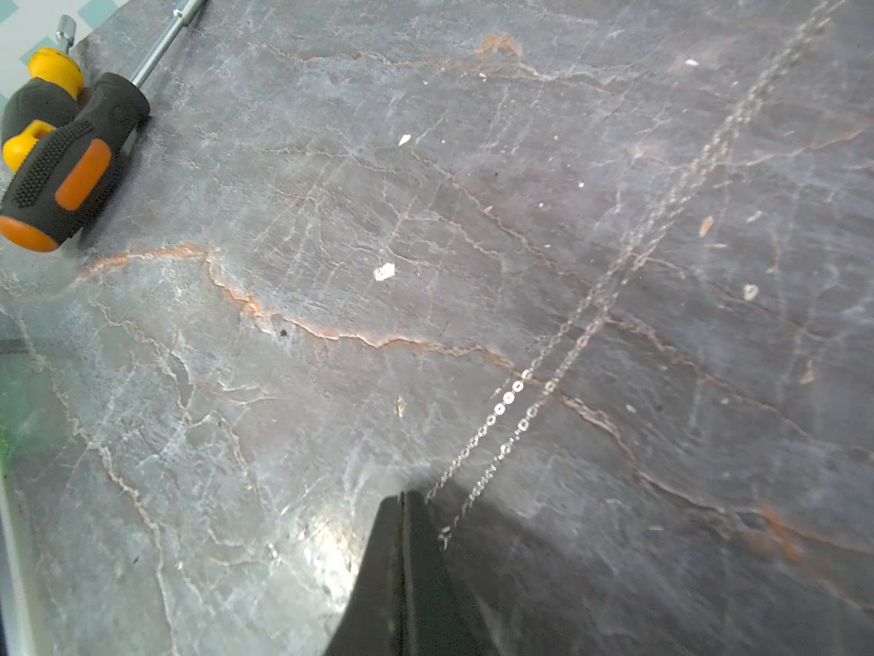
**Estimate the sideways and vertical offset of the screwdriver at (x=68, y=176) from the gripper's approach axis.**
16.1 centimeters to the left, then 6.6 centimeters up.

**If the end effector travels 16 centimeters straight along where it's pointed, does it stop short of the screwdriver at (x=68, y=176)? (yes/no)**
No.

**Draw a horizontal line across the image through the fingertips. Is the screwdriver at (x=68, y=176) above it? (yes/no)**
Yes.

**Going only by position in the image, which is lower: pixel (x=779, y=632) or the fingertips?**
Pixel (x=779, y=632).

